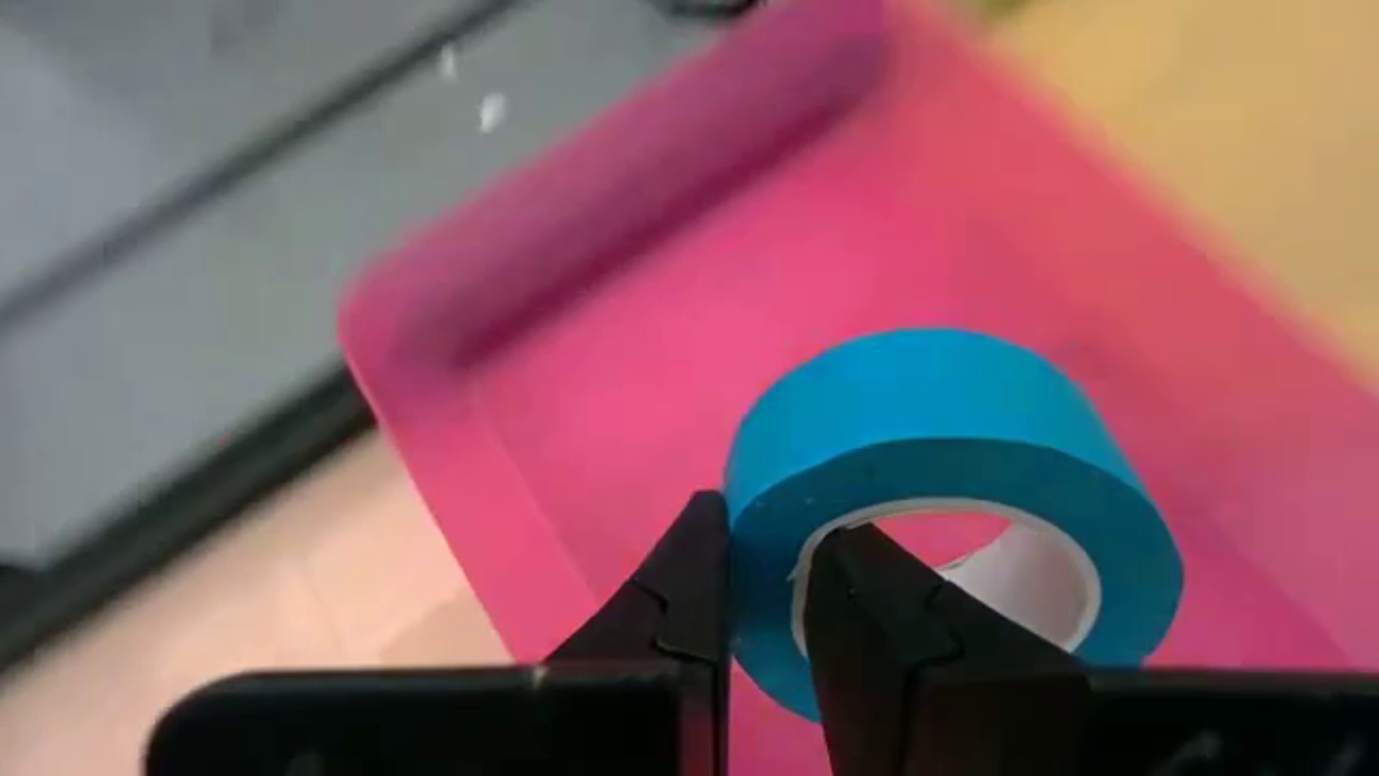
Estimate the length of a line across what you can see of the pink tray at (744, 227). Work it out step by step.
Actual span ≈ 23.6 cm
Edge pixels: (341, 326), (1304, 336)
Span in pixels = sqrt((1304 - 341)^2 + (336 - 326)^2) = 963 px
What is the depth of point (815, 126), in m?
0.25
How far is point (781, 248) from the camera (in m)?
0.25
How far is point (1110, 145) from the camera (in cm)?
24.5
